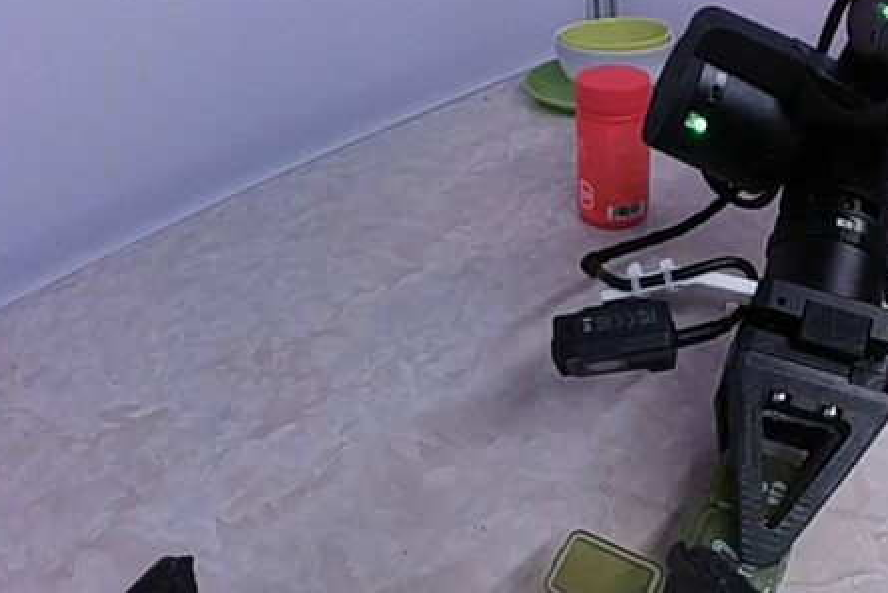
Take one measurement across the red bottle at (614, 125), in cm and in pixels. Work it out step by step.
Real span ≈ 11.4 cm
Edges: (614, 66), (614, 228)
Apparent span = 228 - 66 = 162 px
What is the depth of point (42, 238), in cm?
55.2
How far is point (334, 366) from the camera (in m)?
0.410
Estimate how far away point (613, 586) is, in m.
0.264
